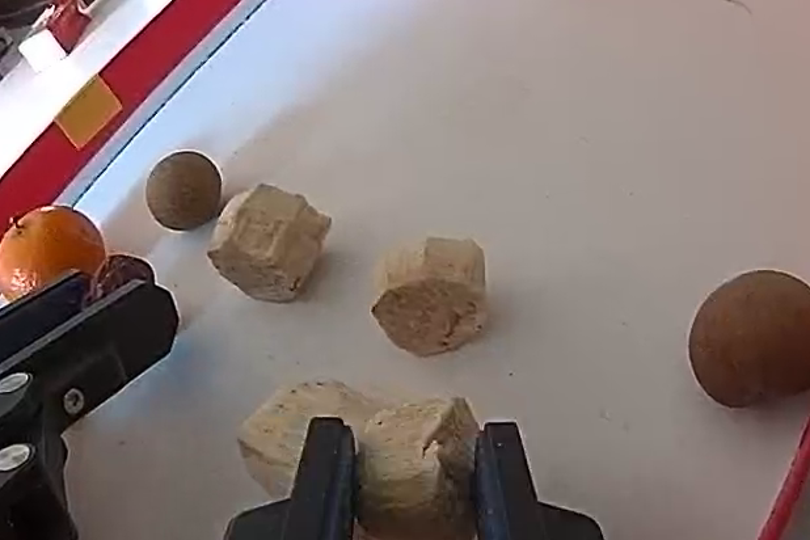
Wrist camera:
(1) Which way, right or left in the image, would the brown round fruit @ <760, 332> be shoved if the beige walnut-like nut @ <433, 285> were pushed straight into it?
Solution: right
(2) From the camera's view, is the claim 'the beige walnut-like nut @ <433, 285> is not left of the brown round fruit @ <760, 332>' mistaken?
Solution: yes
